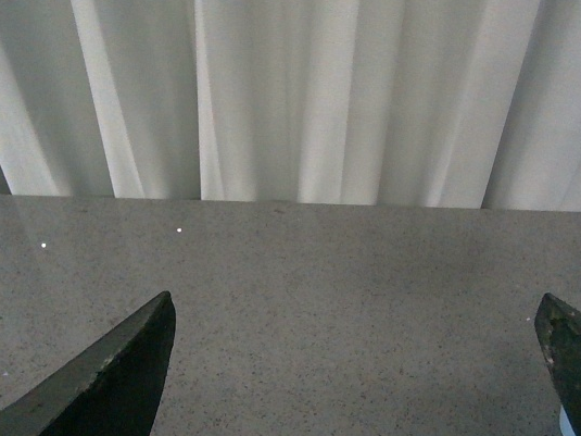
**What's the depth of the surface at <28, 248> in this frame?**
56.7 centimetres.

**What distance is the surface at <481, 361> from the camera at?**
Approximately 41.0 centimetres.

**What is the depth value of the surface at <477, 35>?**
Depth: 51.6 centimetres.

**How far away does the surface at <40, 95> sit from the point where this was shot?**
Around 59.9 centimetres.

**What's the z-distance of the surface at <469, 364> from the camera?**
About 40.6 centimetres from the camera.

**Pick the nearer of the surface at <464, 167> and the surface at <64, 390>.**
Looks like the surface at <64, 390>.

